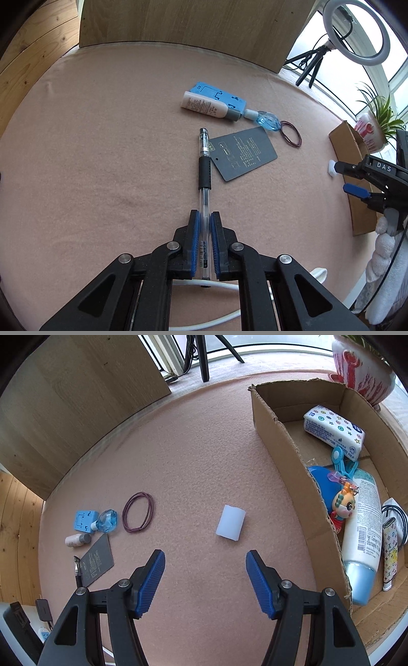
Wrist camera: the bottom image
How wide do my fingers need to spread to hold the white eraser-like block at 230,522 in cm? Tell me briefly.
Looks like 2 cm.
Please identify which of the cardboard box at 288,450 and the white eraser-like block at 230,522 is nearest the camera. Tell me briefly.
Going with the cardboard box.
